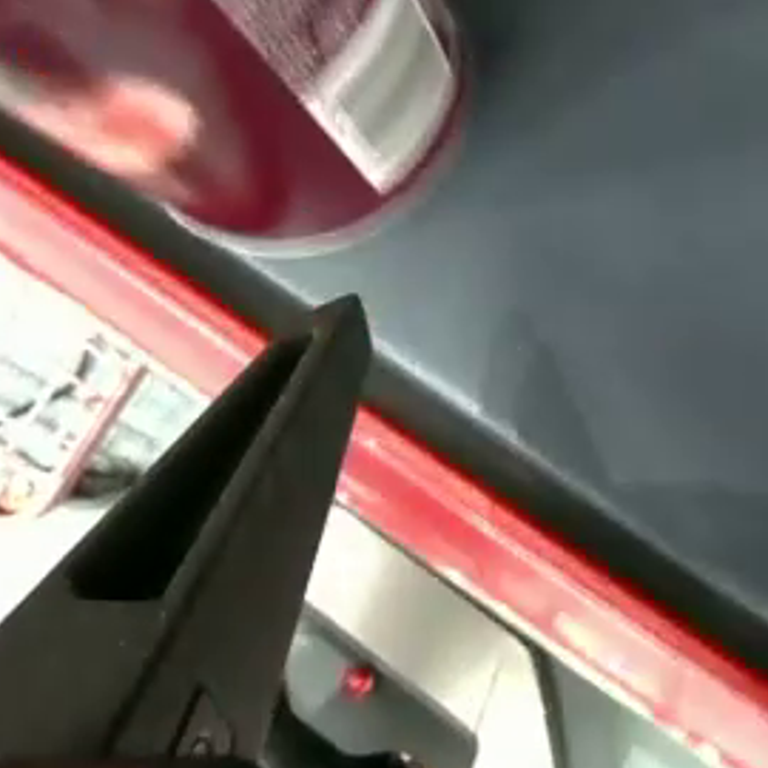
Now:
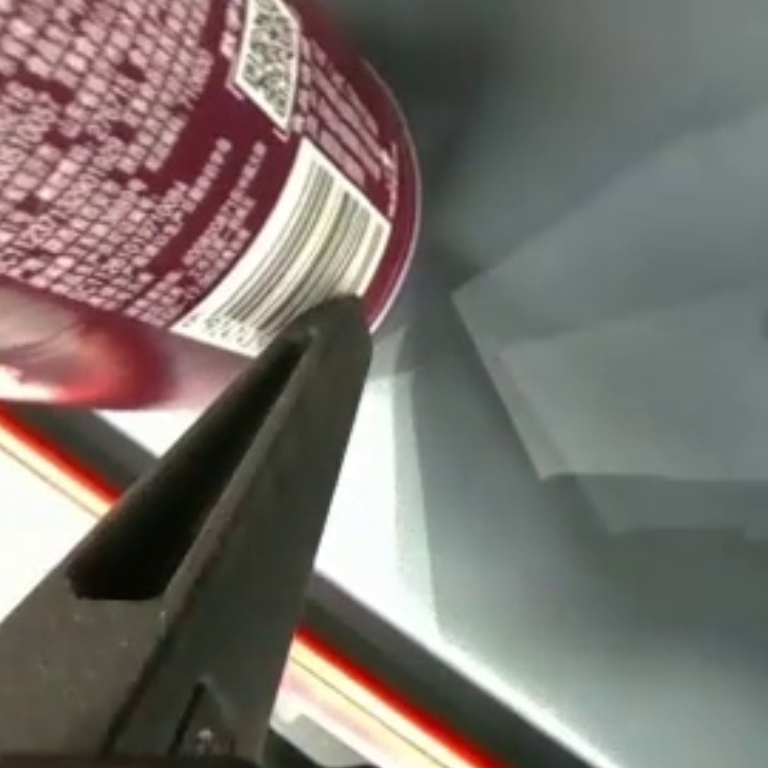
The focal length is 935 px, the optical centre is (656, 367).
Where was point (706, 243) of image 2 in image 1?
[654, 64]
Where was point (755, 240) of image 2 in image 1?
[695, 61]
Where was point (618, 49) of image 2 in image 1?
out of view
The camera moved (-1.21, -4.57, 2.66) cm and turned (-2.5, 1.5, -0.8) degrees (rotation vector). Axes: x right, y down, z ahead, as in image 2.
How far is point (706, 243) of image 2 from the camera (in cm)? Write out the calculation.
Match in image 1: (654, 64)
Lens distortion: small
Without the rotation = (654, 64) rotated by (2.5, -1.5, 0.8) degrees = (634, 18)
Shift in y = 18 - 243 = -225 px
Pixels from centre = 18 - 367 = -349 px
Depth = (focal length * move down - pixels from centre * move ahead) / shift = (935 * (-4.57) - (-349) * 2.66) / (-225) = (-4272.95 - (-928.34)) / (-225) = -3344.61 / (-225) = 14.9 cm
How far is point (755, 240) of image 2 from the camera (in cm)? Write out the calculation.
Match in image 1: (695, 61)
Lens distortion: small
Without the rotation = (695, 61) rotated by (2.5, -1.5, 0.8) degrees = (676, 16)
Shift in y = 16 - 240 = -224 px
Pixels from centre = 16 - 367 = -351 px
Depth = (focal length * move down - pixels from centre * move ahead) / shift = (935 * (-4.57) - (-351) * 2.66) / (-224) = (-4272.95 - (-933.66)) / (-224) = -3339.29 / (-224) = 14.9 cm
